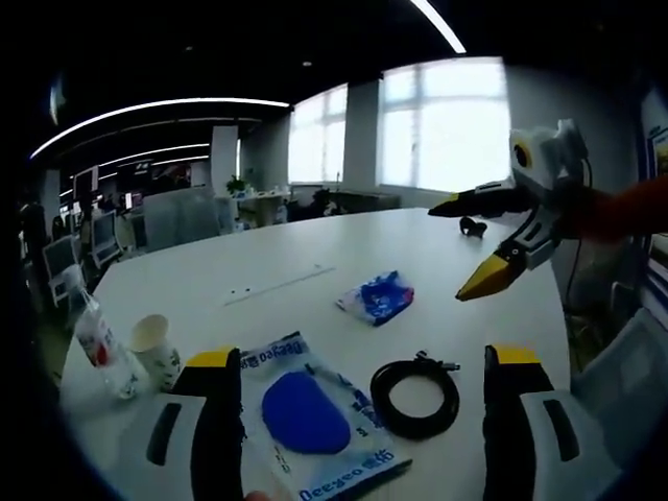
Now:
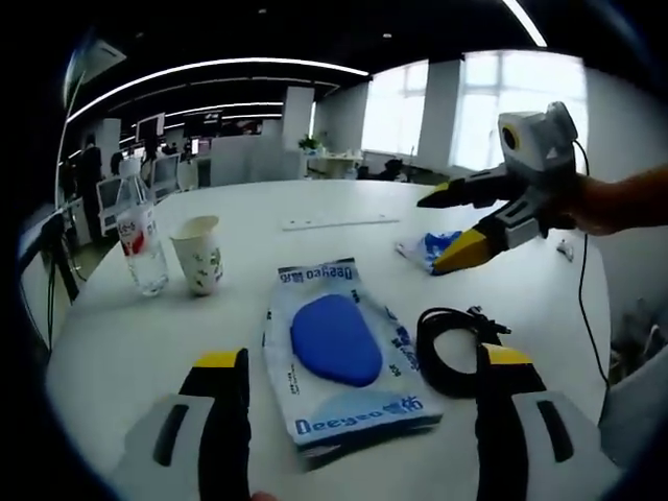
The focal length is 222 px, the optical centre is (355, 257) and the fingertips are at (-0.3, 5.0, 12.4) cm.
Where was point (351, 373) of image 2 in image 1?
[326, 443]
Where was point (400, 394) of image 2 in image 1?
[372, 450]
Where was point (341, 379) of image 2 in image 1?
[320, 451]
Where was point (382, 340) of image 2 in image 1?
[344, 407]
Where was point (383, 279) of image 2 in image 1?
[330, 342]
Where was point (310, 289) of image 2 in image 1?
[268, 372]
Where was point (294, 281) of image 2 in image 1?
[251, 366]
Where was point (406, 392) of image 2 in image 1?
[377, 448]
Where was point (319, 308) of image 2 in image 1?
[281, 389]
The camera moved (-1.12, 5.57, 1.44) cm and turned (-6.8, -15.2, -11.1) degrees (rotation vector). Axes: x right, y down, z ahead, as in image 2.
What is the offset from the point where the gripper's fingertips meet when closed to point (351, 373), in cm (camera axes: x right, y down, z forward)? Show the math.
In image 1: (326, 443)
Lens distortion: too large to triangulate
Estimated depth ≈ 15.6 cm
Right of the camera ≈ -0.4 cm
Down from the camera ≈ 9.0 cm
Offset = (right, down, depth) - fingertips = (-0.4, 9.0, 15.6) - (-0.3, 5.0, 12.4) = (-0.1, 4.0, 3.2) cm
Is that point where the fingertips would close? no
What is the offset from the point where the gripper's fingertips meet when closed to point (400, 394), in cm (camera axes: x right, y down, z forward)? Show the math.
In image 1: (372, 450)
Lens distortion: too large to triangulate
Estimated depth ≈ 14.3 cm
Right of the camera ≈ 3.4 cm
Down from the camera ≈ 10.4 cm
Offset = (right, down, depth) - fingertips = (3.4, 10.4, 14.3) - (-0.3, 5.0, 12.4) = (3.7, 5.4, 1.9) cm
Is that point where the fingertips would close? no
